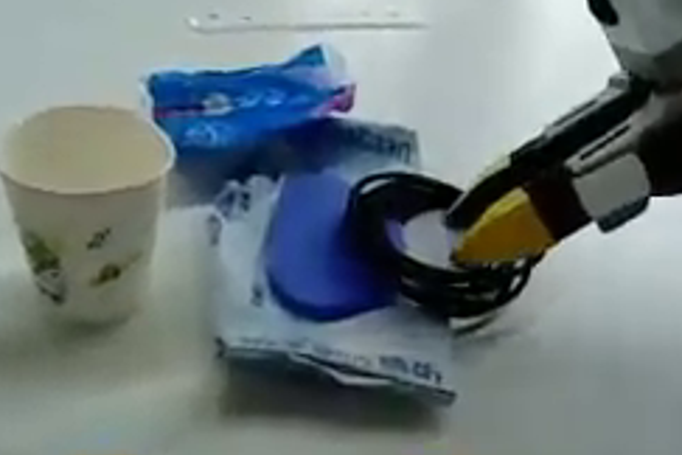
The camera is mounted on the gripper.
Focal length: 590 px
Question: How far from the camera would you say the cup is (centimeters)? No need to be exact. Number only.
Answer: 25

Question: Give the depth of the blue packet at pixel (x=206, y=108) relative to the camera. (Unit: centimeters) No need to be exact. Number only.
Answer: 37

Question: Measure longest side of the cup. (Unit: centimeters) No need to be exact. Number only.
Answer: 9

